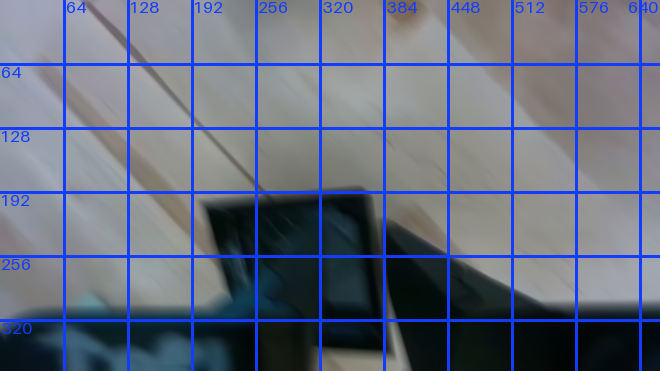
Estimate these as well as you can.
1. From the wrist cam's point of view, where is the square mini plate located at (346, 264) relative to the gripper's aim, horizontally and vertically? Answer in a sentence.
The planar move that aligns the end effector with the square mini plate located at (346, 264) is 0.4 cm to the left and 1.6 cm down.
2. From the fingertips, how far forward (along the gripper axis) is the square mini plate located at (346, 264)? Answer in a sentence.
Only counting the approach direction, the square mini plate located at (346, 264) is forward of the fingertip plane by 0.9 cm.
